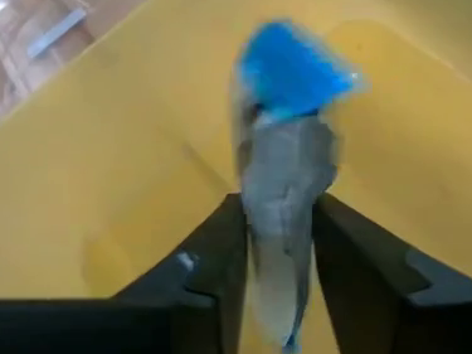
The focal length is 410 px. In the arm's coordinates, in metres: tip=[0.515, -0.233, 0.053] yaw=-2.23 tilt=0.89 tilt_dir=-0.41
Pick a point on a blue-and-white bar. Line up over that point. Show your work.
Blue-and-white bar: pixel (282, 161)
Where the gripper would land: (287, 215)
Error right in the image: about 0.004 m
Error up in the image: about 0.005 m
Image right, in the arm's axes = (cos(yaw), sin(yaw)) = (cos(-2.23), sin(-2.23)) = (-0.612, -0.790)
Image up, in the arm's axes = (-sin(yaw), cos(yaw)) = (0.790, -0.612)
Move = error right * image right + error up * image up = 0.004 * (-0.612, -0.790) + 0.005 * (0.790, -0.612) = (0.002, -0.006) m
New position = tip + move = (0.515, -0.233) + (0.002, -0.006) = (0.517, -0.239) m
Length of the move = sqrt(0.002^2 + (-0.006)^2) = 0.006 m
Already lined up (within 0.02 m)? 0.006 < 0.02, so yes
